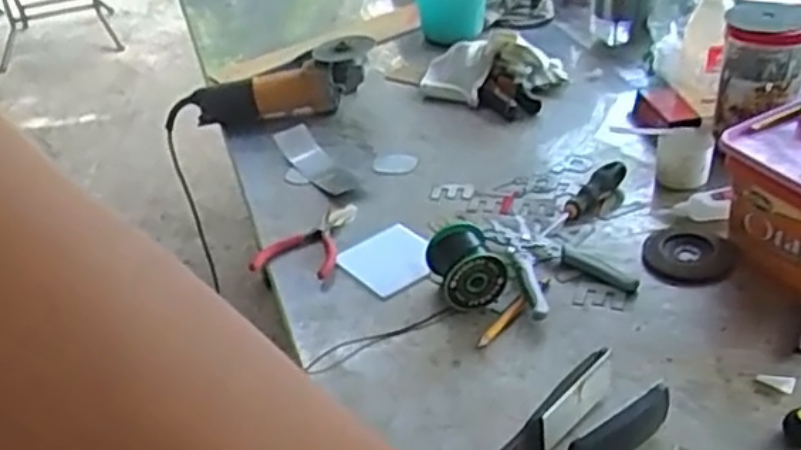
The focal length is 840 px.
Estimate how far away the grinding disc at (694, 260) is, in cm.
95.0
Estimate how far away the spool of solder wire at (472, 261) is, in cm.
92.3
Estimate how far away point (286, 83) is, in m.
1.25
